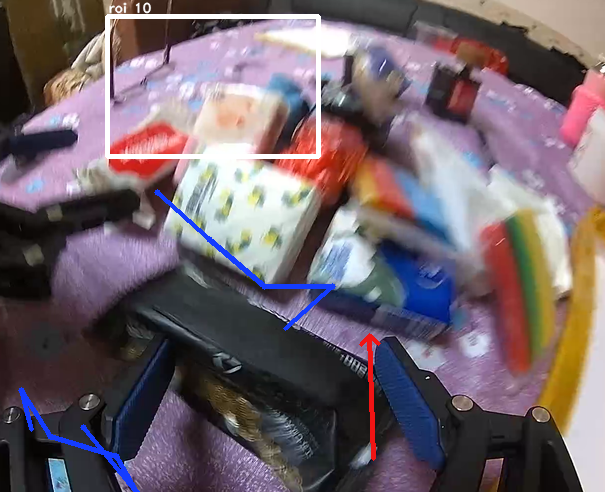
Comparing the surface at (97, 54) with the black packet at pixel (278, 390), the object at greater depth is the surface at (97, 54).
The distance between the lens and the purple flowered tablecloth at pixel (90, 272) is 15.4 cm.
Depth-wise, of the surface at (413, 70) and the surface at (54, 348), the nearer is the surface at (54, 348).
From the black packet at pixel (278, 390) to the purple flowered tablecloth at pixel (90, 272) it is 13.8 cm.
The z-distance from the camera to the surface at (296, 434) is 9.7 cm.
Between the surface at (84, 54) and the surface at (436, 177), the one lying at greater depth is the surface at (84, 54).
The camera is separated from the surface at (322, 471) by 9.0 cm.
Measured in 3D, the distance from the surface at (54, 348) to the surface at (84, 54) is 171.1 cm.
